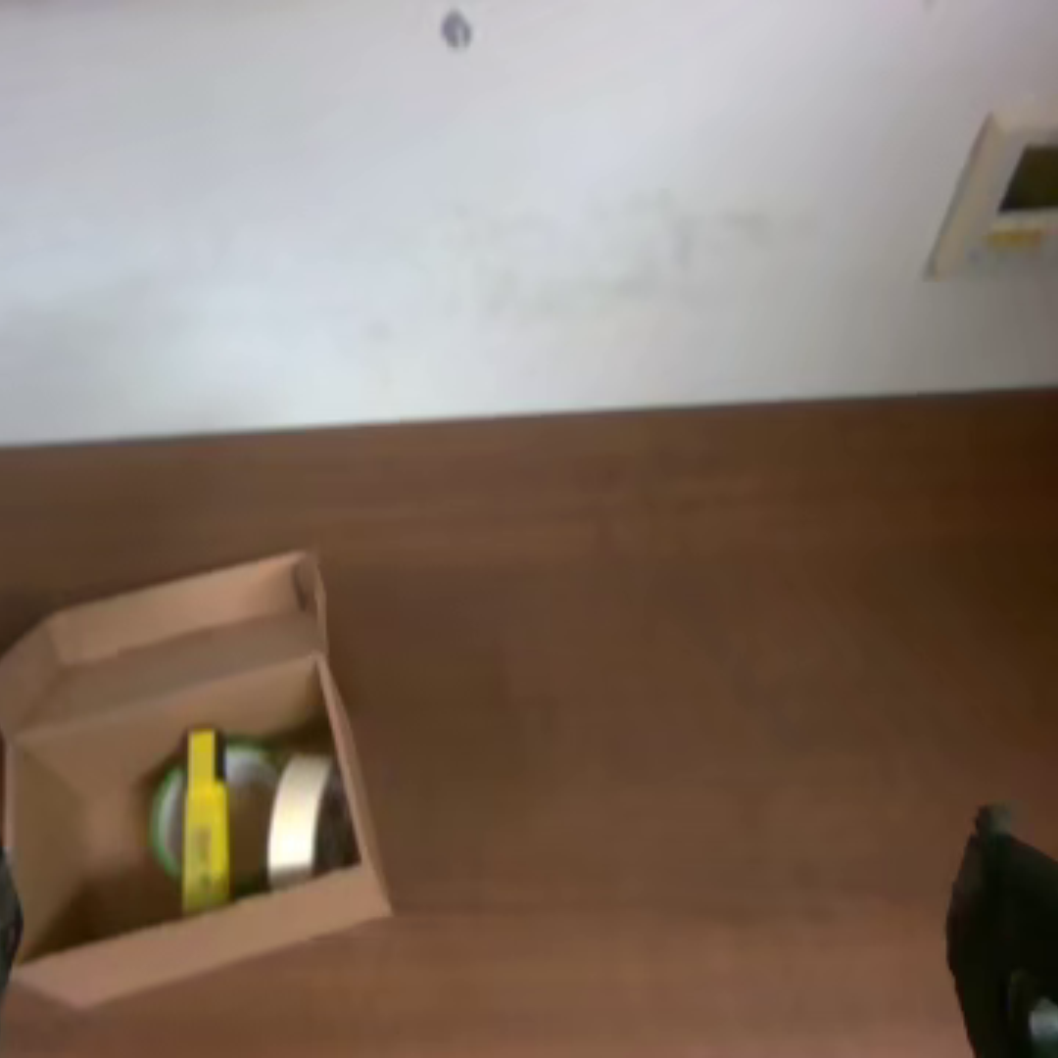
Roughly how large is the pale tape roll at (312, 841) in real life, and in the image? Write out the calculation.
Physical size: about 6.5 cm
Opposite edges: (311, 756), (311, 874)
Size in pixels = 874 - 756 = 118 px
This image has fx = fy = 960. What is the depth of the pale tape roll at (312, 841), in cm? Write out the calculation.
Distance from the camera = focal length * physical size / size in pixels = 960 * 6.5 / 118 = 52.9 cm
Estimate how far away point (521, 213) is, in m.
0.666
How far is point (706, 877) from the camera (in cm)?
59.2
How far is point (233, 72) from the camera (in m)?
0.575
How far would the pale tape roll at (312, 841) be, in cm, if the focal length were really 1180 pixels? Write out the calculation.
Distance from the camera = focal length * physical size / size in pixels = 1180 * 6.5 / 118 = 65.0 cm
